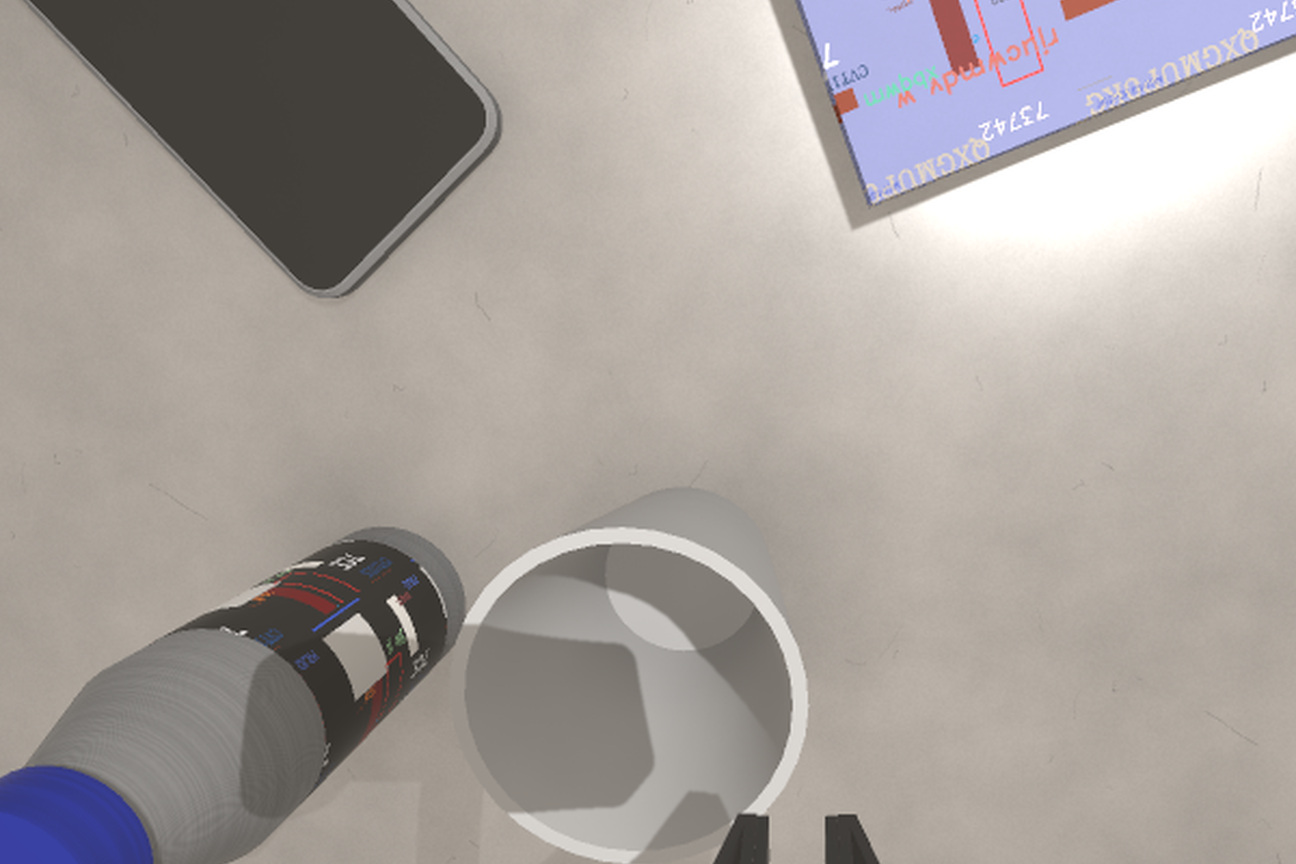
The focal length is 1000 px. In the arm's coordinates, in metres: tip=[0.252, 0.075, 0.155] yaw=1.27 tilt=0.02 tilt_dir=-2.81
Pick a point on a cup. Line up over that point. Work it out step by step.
Cup: pixel (633, 681)
Going straight down, the gripper lands at: (803, 611)
Offset right in the image ≈ -0.044 m
Offset up in the image ≈ -0.010 m
Image right, in the arm's axes = (cos(yaw), sin(yaw)) = (cos(1.27), sin(1.27)) = (0.296, 0.955)
Image up, in the arm's axes = (-sin(yaw), cos(yaw)) = (-0.955, 0.296)
Move = offset right * image right + offset up * image up = -0.044 * (0.296, 0.955) + (-0.010) * (-0.955, 0.296) = (-0.003, -0.045) m
New position = tip + move = (0.252, 0.075) + (-0.003, -0.045) = (0.249, 0.030) m
Distance to move = sqrt((-0.003)^2 + (-0.045)^2) = 0.045 m
Lined up before moving (within 0.02 m)? 0.045 >= 0.02, so no
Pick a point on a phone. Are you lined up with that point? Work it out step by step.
Phone: pixel (290, 106)
Going straight down, the gripper lands at: (803, 611)
Offset right in the image ≈ -0.128 m
Offset up in the image ≈ 0.132 m
Image right, in the arm's axes = (cos(yaw), sin(yaw)) = (cos(1.27), sin(1.27)) = (0.296, 0.955)
Image up, in the arm's axes = (-sin(yaw), cos(yaw)) = (-0.955, 0.296)
Move = offset right * image right + offset up * image up = -0.128 * (0.296, 0.955) + 0.132 * (-0.955, 0.296) = (-0.164, -0.083) m
New position = tip + move = (0.252, 0.075) + (-0.164, -0.083) = (0.088, -0.008) m
Distance to move = sqrt((-0.164)^2 + (-0.083)^2) = 0.184 m
Lined up (within 0.02 m)? 0.184 >= 0.02, so no
